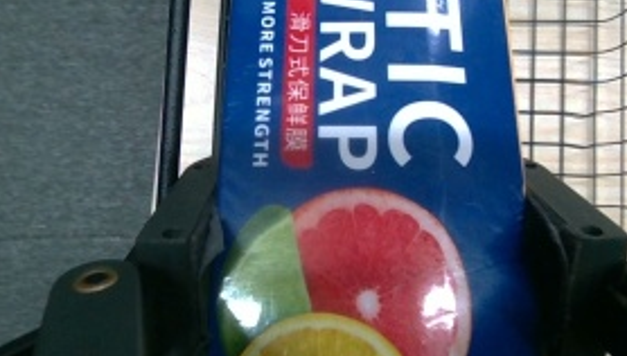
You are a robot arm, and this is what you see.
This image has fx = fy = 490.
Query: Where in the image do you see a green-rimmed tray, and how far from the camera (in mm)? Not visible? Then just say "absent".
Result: absent
